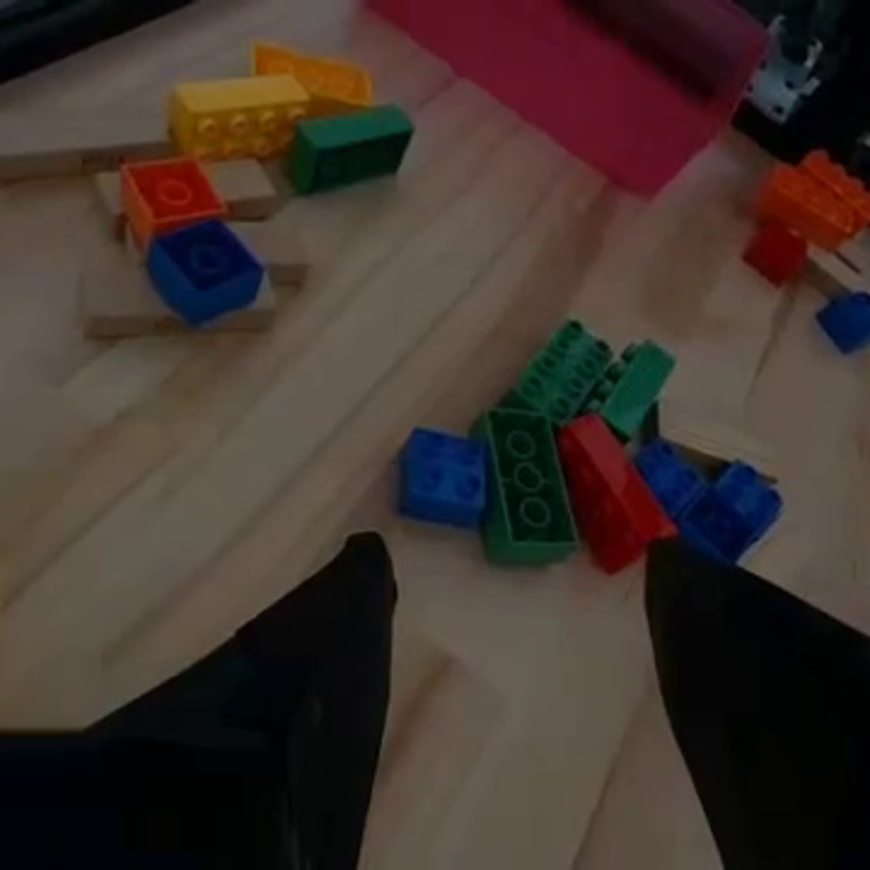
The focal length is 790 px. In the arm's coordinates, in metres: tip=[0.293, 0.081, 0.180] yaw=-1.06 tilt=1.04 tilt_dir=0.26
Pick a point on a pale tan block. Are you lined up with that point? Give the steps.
Pale tan block: pixel (124, 312)
Going straight down, the gripper lands at: (265, 826)
Error right in the image: about -0.085 m
Error up in the image: about 0.174 m
Image right, in the arm's axes = (cos(yaw), sin(yaw)) = (cos(-1.06), sin(-1.06)) = (0.489, -0.872)
Image up, in the arm's axes = (-sin(yaw), cos(yaw)) = (0.872, 0.489)
Move = error right * image right + error up * image up = -0.085 * (0.489, -0.872) + 0.174 * (0.872, 0.489) = (0.110, 0.159) m
Target = tip + move = (0.293, 0.081) + (0.110, 0.159) = (0.403, 0.240) m
Distance to move = sqrt(0.110^2 + 0.159^2) = 0.193 m
Lined up (within 0.02 m)? 0.193 >= 0.02, so no
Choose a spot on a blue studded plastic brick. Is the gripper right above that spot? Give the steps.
Blue studded plastic brick: pixel (441, 496)
Going straight down, the gripper lands at: (265, 826)
Error right in the image: about 0.047 m
Error up in the image: about 0.118 m
Image right, in the arm's axes = (cos(yaw), sin(yaw)) = (cos(-1.06), sin(-1.06)) = (0.489, -0.872)
Image up, in the arm's axes = (-sin(yaw), cos(yaw)) = (0.872, 0.489)
Move = error right * image right + error up * image up = 0.047 * (0.489, -0.872) + 0.118 * (0.872, 0.489) = (0.126, 0.017) m
Target = tip + move = (0.293, 0.081) + (0.126, 0.017) = (0.419, 0.098) m
Distance to move = sqrt(0.126^2 + 0.017^2) = 0.127 m
Lined up (within 0.02 m)? 0.127 >= 0.02, so no
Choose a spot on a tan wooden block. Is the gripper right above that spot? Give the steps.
Tan wooden block: pixel (39, 143)
Going straight down, the gripper lands at: (265, 826)
Error right in the image: about -0.138 m
Error up in the image: about 0.251 m
Image right, in the arm's axes = (cos(yaw), sin(yaw)) = (cos(-1.06), sin(-1.06)) = (0.489, -0.872)
Image up, in the arm's axes = (-sin(yaw), cos(yaw)) = (0.872, 0.489)
Move = error right * image right + error up * image up = -0.138 * (0.489, -0.872) + 0.251 * (0.872, 0.489) = (0.151, 0.243) m
Target = tip + move = (0.293, 0.081) + (0.151, 0.243) = (0.444, 0.324) m
Distance to move = sqrt(0.151^2 + 0.243^2) = 0.286 m
Lined up (within 0.02 m)? 0.286 >= 0.02, so no
